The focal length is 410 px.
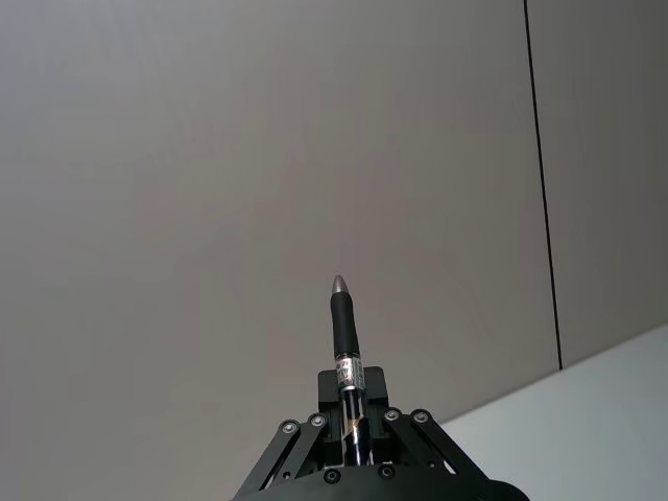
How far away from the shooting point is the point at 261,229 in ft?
1.212

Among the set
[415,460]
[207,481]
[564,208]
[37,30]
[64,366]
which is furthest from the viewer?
[564,208]

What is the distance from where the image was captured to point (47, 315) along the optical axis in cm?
32.4

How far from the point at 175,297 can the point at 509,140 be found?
37.3cm

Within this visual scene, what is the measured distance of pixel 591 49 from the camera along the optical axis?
46.0 cm

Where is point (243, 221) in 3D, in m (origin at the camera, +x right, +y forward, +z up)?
(-0.081, 0.364, 0.020)

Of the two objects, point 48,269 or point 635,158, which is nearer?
point 48,269

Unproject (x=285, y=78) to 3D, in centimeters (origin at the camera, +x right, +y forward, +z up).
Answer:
(-4.4, 36.0, 14.6)

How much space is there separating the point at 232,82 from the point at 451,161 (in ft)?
0.741

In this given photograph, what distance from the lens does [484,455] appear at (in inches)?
15.97

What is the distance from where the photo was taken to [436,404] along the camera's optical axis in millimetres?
454

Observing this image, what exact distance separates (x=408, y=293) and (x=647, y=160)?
0.364m

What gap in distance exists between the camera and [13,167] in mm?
306

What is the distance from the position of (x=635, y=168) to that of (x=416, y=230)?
314 millimetres

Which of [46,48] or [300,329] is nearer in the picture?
[46,48]

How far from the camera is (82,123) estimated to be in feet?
1.041

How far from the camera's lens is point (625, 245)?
1.707ft
